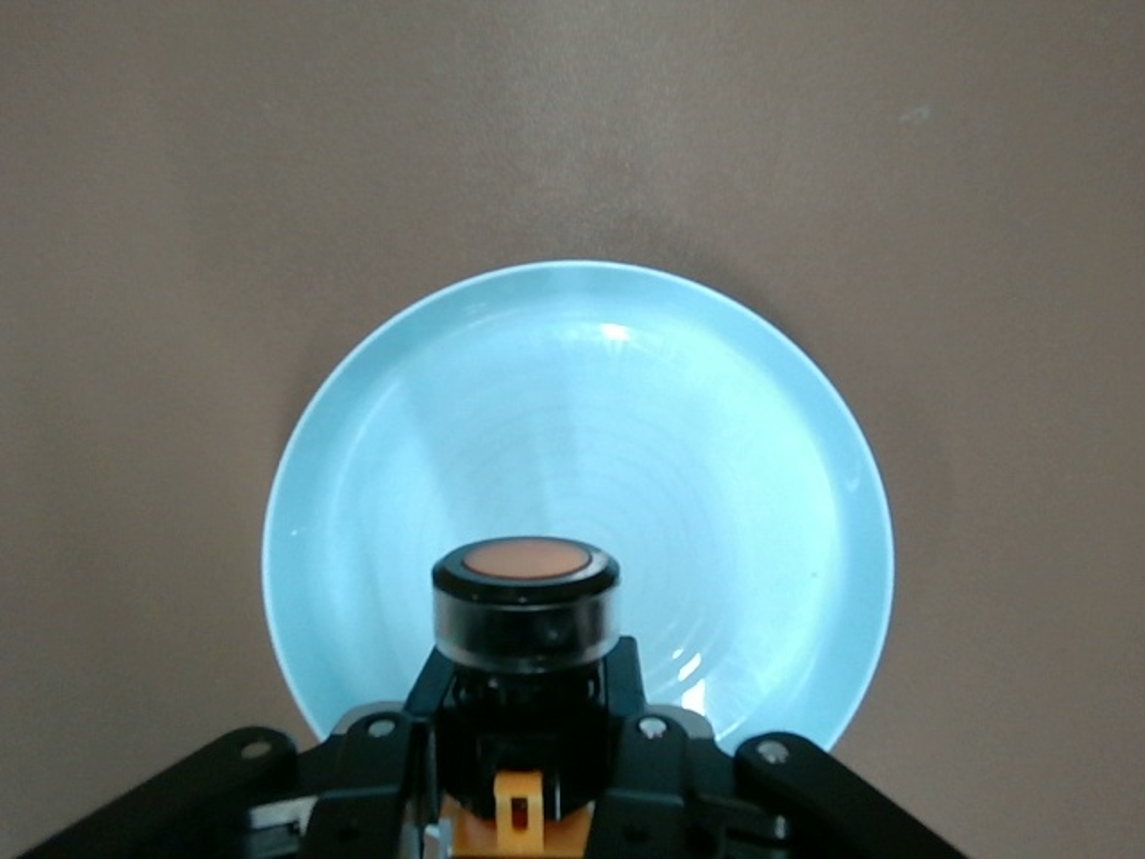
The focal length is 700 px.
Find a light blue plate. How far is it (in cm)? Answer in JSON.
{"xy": [605, 403], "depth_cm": 21.1}
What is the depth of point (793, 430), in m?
0.208
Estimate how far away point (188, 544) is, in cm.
22.2
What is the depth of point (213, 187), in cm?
20.7
